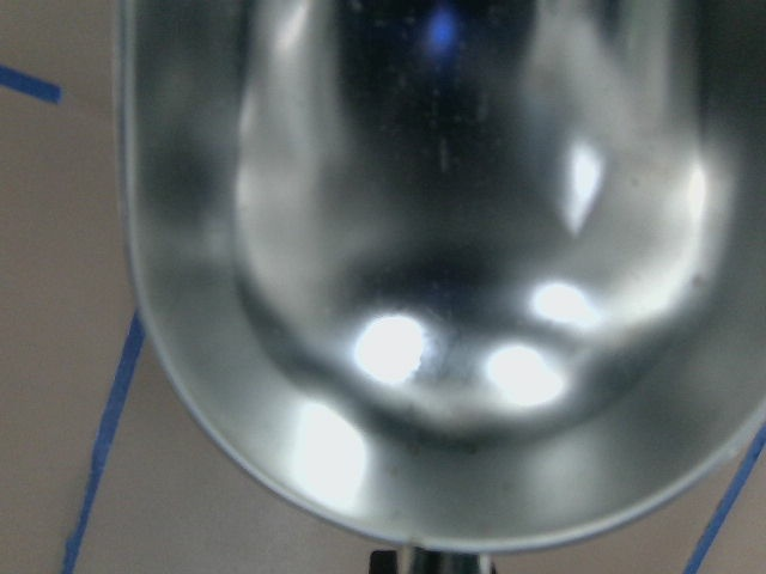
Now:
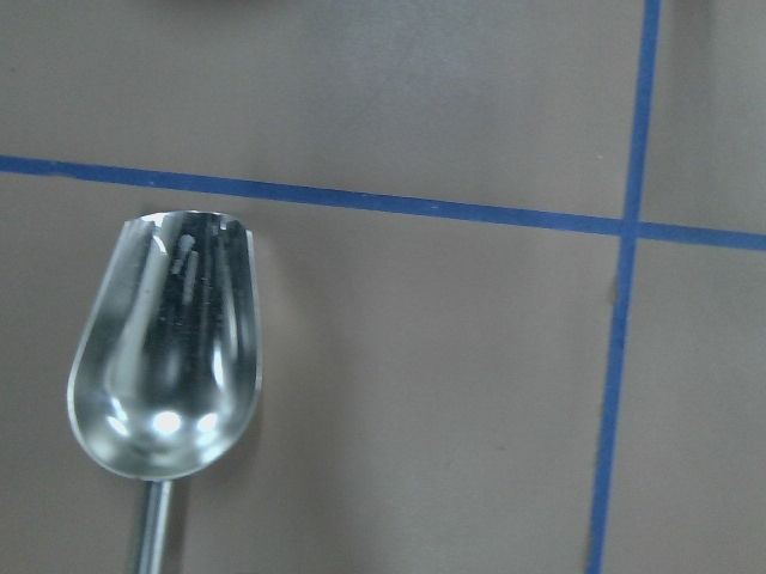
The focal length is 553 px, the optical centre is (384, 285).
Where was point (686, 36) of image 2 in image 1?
out of view
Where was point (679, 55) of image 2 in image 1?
out of view
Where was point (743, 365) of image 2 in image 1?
out of view
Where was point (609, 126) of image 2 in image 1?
out of view
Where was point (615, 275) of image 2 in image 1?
out of view
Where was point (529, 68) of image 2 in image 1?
out of view
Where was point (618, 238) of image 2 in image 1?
out of view
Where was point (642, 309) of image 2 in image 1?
out of view
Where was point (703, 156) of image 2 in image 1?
out of view
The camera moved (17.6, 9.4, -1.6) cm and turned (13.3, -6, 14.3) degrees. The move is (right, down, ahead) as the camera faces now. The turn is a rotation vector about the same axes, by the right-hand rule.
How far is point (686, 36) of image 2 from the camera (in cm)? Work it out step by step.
Match in image 1: out of view, so can't triangulate
Estimated depth ~ 34.1 cm
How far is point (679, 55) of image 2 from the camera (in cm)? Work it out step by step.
Match in image 1: out of view, so can't triangulate
Estimated depth ~ 34.1 cm
